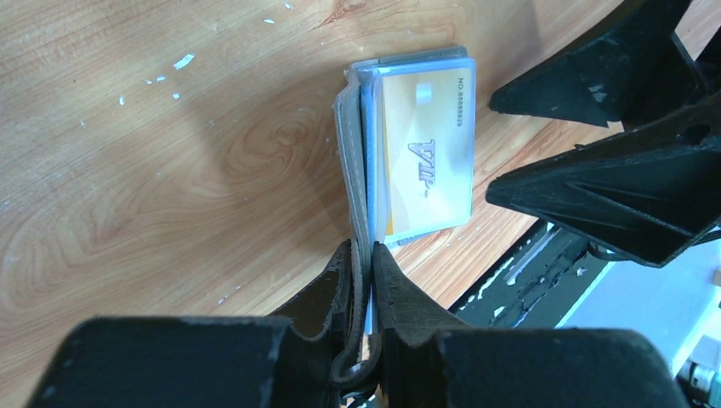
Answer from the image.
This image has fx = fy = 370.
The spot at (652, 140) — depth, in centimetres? ~13.4cm
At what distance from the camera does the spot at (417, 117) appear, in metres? ~0.188m
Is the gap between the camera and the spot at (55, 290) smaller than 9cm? no
